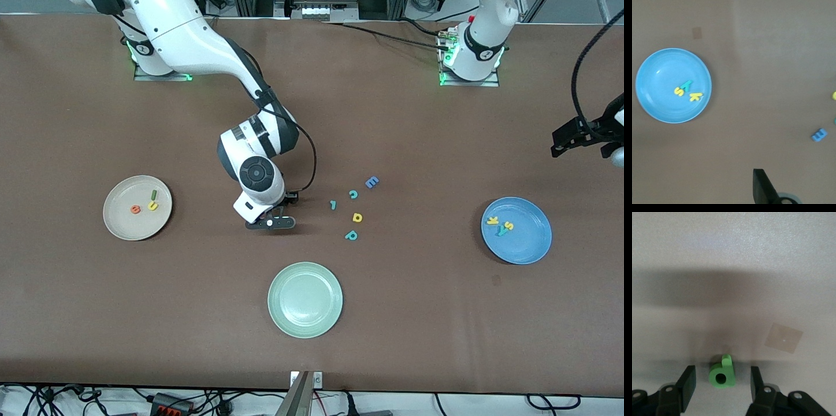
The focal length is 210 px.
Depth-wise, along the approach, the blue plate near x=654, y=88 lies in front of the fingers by 39.7 cm.
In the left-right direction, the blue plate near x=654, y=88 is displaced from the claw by 13.0 cm to the left.
